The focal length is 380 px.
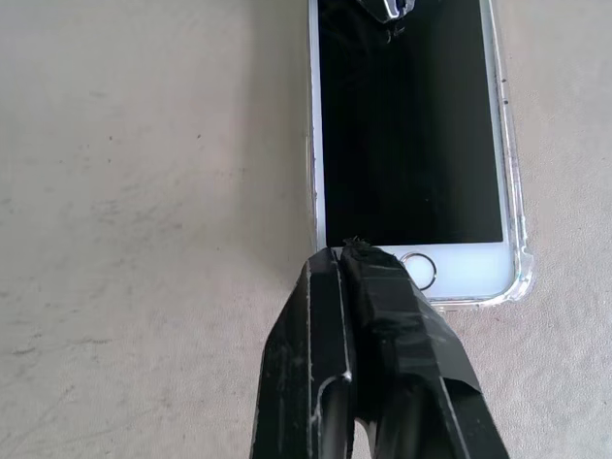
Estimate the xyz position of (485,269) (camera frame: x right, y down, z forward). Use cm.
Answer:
(5.1, 1.1, 10.9)

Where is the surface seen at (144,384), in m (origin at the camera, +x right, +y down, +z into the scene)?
(-0.046, 0.044, 0.108)

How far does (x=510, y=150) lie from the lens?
0.111 m

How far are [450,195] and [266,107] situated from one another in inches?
2.37

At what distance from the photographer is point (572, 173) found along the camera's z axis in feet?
0.363

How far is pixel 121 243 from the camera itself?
0.366ft

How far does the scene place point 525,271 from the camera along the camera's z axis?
0.357ft

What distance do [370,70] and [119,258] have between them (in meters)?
0.093

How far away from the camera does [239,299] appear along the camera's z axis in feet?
0.360

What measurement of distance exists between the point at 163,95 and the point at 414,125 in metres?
0.076

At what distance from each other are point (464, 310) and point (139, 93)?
0.116 m

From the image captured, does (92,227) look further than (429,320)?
Yes

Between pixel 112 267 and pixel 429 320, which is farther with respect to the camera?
pixel 112 267

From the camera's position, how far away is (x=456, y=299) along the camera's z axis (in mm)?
108

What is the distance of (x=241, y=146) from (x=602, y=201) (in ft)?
0.348

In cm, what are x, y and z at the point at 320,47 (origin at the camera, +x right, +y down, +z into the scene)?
(0.4, -5.6, 11.7)

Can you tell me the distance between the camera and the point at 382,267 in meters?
0.078

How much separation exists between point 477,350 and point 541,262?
31 millimetres

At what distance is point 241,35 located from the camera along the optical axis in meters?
0.117

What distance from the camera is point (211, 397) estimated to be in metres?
0.107
